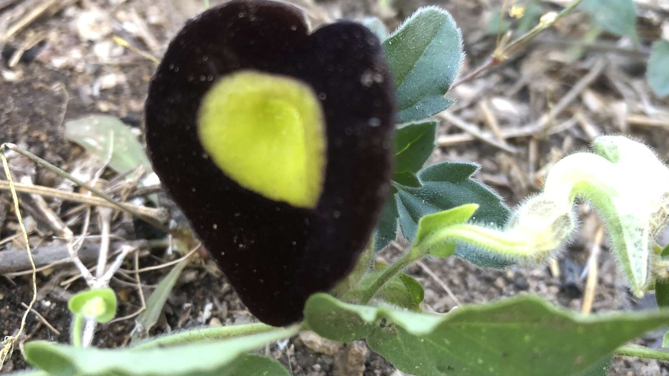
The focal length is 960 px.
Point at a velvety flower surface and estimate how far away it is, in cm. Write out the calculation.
Pixel: (274, 146)
Edges: (249, 0), (301, 316)
Size in the image = sqrt((301 - 249)**2 + (316 - 0)**2) = 320 px
Physical size ~ 4.0 cm
Distance from the camera = focal length * physical size / size in the image = 960 * 4.0 / 320 = 12.0 cm
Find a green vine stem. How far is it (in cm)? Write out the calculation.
Pixel: (206, 335)
Edges: (134, 347), (276, 327)
Size in the image = sqrt((276 - 134)**2 + (347 - 327)**2) = 143 px
Physical size ~ 1.9 cm
Distance from the camera = focal length * physical size / size in the image = 960 * 1.9 / 143 = 12.8 cm
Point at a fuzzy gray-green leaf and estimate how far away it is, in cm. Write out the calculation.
Pixel: (424, 63)
Edges: (414, 121), (432, 6)
Size in the image = sqrt((432 - 414)**2 + (121 - 6)**2) = 116 px
Physical size ~ 1.7 cm
Distance from the camera = focal length * physical size / size in the image = 960 * 1.7 / 116 = 14.1 cm
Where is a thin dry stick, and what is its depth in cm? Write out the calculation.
Pixel: (34, 272)
Edges: (0, 373), (3, 146)
Size in the image = sqrt((3 - 0)**2 + (373 - 146)**2) = 227 px
Physical size ~ 3.3 cm
Distance from the camera = focal length * physical size / size in the image = 960 * 3.3 / 227 = 14.0 cm
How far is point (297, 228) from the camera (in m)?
0.121
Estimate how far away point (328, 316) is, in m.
0.120
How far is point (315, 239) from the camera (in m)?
0.118
